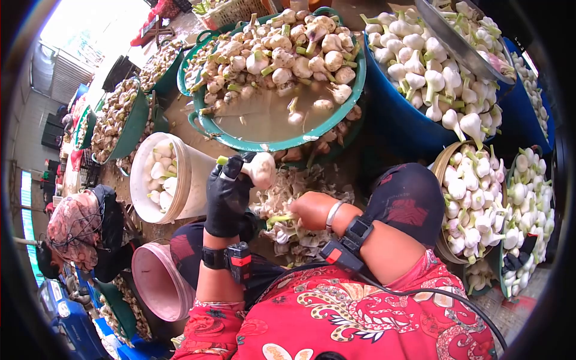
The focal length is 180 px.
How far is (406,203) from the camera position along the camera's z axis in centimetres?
25.7

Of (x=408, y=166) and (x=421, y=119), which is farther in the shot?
(x=421, y=119)

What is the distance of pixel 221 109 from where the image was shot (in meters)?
0.501

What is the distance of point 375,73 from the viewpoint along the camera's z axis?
44.9 cm

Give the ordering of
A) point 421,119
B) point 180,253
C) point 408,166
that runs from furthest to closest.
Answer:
point 421,119 → point 180,253 → point 408,166

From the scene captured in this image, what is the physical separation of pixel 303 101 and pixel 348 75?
137 mm

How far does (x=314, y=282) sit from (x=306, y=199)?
0.148 m

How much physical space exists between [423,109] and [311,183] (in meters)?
0.464

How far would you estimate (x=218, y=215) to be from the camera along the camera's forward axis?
26.8cm

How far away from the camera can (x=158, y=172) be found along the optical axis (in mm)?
553

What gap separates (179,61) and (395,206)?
1434 mm

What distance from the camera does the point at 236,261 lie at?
0.247 m

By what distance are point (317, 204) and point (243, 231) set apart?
33.4 cm

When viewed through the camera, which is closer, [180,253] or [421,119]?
[180,253]

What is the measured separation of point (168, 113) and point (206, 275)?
3.841 ft

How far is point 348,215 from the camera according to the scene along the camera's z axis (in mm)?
278

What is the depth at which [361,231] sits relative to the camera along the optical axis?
25.4 centimetres

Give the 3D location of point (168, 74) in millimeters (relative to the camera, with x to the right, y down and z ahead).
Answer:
(-817, -682, 943)

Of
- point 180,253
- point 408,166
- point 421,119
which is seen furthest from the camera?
point 421,119

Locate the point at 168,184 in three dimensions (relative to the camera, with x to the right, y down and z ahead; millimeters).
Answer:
(-411, 38, 544)

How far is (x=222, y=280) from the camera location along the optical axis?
255mm

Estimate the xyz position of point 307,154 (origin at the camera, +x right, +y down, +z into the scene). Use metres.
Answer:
(0.066, -0.060, 0.586)
